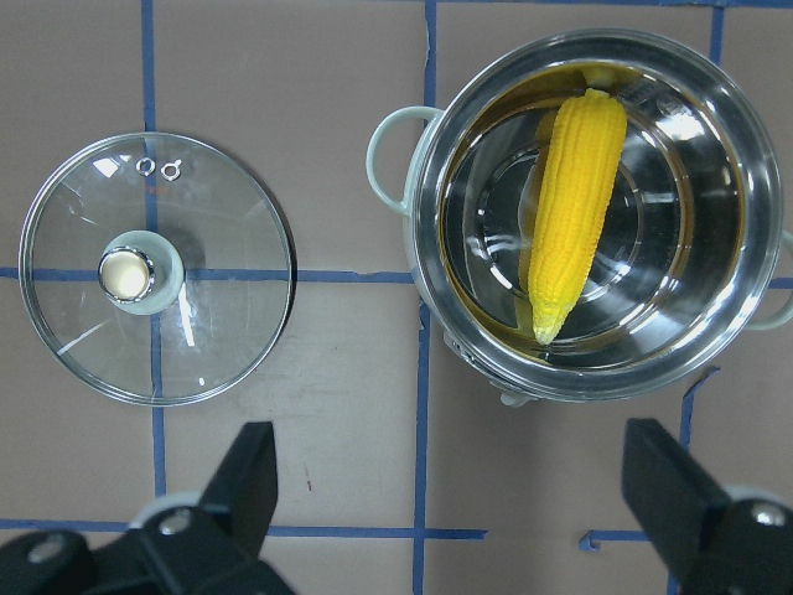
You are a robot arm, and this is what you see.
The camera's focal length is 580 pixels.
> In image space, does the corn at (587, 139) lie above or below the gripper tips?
above
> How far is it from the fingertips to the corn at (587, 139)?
0.317 metres
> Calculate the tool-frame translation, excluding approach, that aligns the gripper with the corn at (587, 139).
right: 0.111 metres, up: 0.095 metres
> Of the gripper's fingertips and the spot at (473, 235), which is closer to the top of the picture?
the spot at (473, 235)
